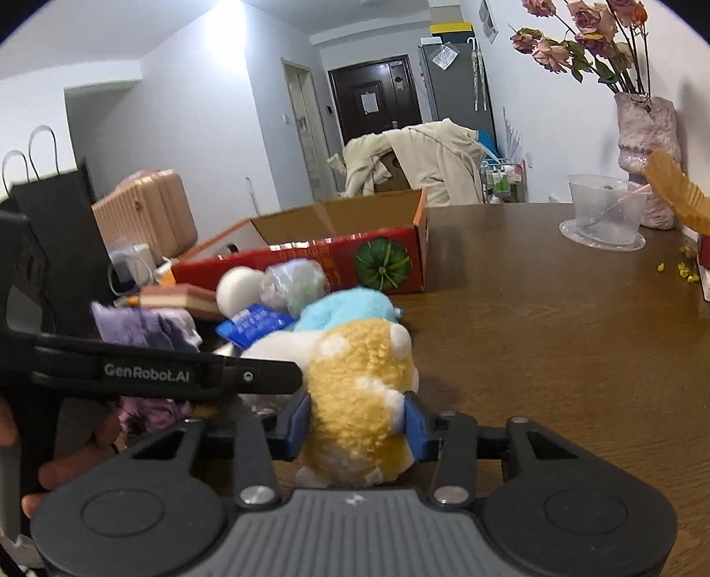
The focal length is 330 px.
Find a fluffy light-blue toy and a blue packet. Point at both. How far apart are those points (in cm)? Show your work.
Fluffy light-blue toy: pixel (358, 303), depth ≈ 26.1 cm
Blue packet: pixel (257, 321), depth ≈ 29.3 cm
Difference in the image plane ≈ 9.3 cm
Depth difference = 29.3 - 26.1 = 3.2 cm
Straight-line distance = √(difference in the image plane² + depth difference²) = √(9.3² + 3.2²) = 9.8 cm
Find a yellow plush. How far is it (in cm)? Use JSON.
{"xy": [358, 371], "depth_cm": 14.3}
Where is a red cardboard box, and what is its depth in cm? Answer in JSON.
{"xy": [368, 241], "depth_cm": 31.3}
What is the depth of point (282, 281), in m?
0.306
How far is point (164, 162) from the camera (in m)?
2.789
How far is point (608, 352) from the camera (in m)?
0.198
